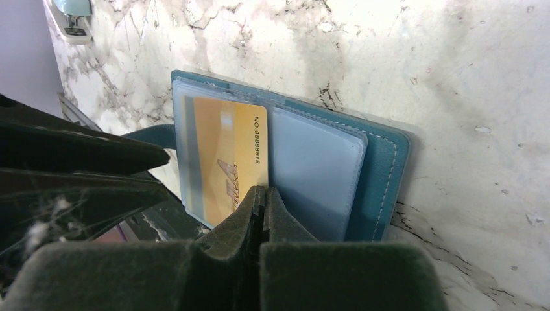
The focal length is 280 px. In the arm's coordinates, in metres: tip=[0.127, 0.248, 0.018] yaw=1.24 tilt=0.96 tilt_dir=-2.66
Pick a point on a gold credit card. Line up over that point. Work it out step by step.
Gold credit card: at (229, 122)
Spot straight below the gripper: (278, 188)
Offset right in the picture ≈ -0.026 m
Offset up in the picture ≈ 0.036 m
Picture right, in the arm's axes = (cos(yaw), sin(yaw)) = (cos(1.24), sin(1.24)) = (0.325, 0.946)
Picture up, in the arm's axes = (-sin(yaw), cos(yaw)) = (-0.946, 0.325)
Move = offset right * picture right + offset up * picture up = -0.026 * (0.325, 0.946) + 0.036 * (-0.946, 0.325) = (-0.043, -0.013) m
New position = tip + move = (0.127, 0.248) + (-0.043, -0.013) = (0.084, 0.235) m
Distance to move = sqrt((-0.043)^2 + (-0.013)^2) = 0.045 m
Already lined up (within 0.02 m)? 0.045 >= 0.02, so no
